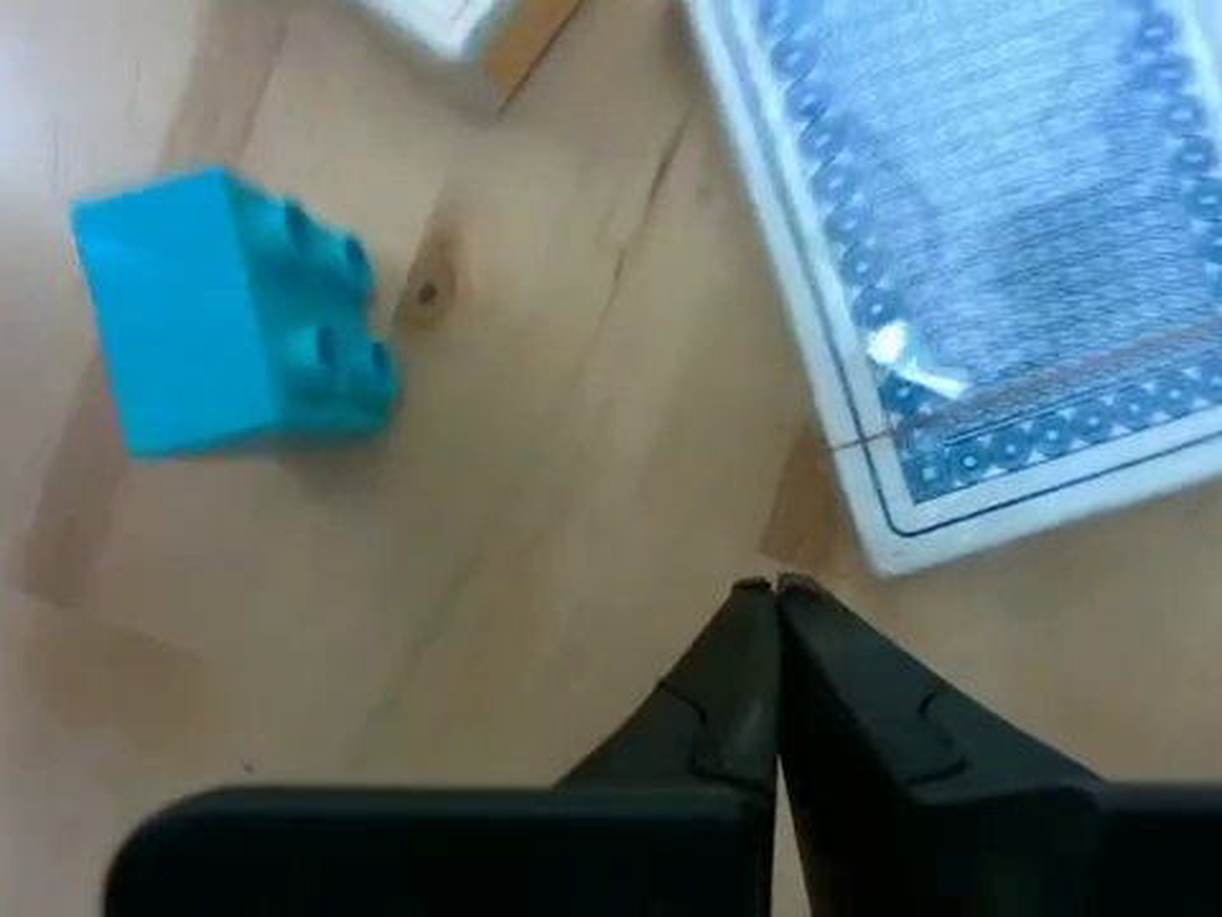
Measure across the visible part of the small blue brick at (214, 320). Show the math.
True span ≈ 3.7 cm
Edge pixels: (103, 347), (373, 283)
Span in pixels = sqrt((373 - 103)^2 + (347 - 283)^2) = 277 px
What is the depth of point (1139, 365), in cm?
10.3
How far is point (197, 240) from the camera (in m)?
0.091
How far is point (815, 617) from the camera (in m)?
0.091
